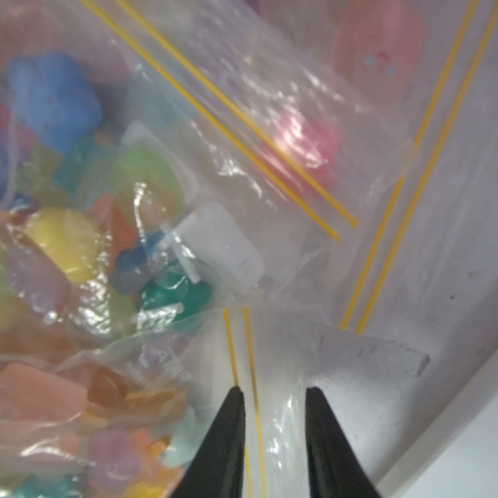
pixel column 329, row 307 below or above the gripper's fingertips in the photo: Above.
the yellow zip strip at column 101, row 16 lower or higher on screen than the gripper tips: Higher.
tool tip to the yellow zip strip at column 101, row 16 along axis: 0.6 in.
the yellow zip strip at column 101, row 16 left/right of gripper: Left.
